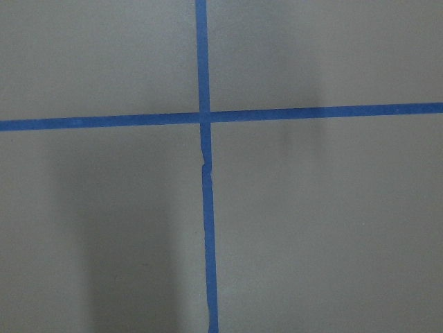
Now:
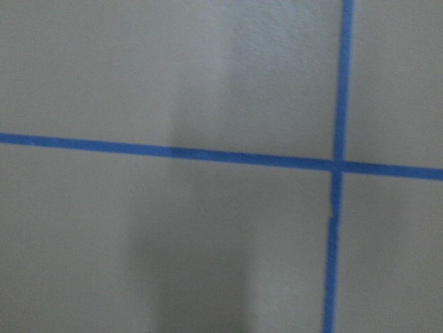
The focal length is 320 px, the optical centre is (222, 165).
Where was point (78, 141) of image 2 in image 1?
out of view
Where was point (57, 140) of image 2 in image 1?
out of view
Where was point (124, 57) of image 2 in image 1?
out of view
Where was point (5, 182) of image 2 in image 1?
out of view
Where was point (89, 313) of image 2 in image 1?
out of view
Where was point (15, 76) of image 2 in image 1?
out of view
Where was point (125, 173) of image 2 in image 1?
out of view
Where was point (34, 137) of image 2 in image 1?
out of view
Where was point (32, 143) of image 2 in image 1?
out of view
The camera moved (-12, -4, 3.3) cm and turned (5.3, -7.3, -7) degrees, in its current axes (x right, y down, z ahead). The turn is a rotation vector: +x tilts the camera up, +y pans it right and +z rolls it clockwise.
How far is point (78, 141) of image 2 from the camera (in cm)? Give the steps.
Same point in image 1: out of view, so can't triangulate
Depth: about 30.6 cm
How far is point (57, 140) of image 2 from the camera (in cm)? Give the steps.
Same point in image 1: out of view, so can't triangulate
Depth: about 30.9 cm
